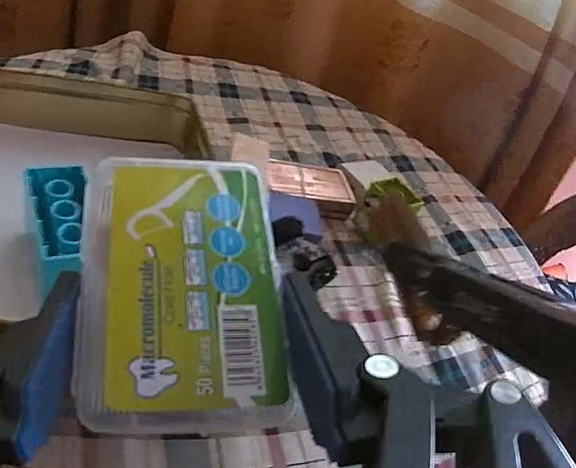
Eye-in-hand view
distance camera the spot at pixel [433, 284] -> 16.1 cm.
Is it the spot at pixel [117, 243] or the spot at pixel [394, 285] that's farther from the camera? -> The spot at pixel [394, 285].
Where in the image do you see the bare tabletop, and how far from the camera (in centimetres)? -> Not in this picture.
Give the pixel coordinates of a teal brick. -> [56, 218]
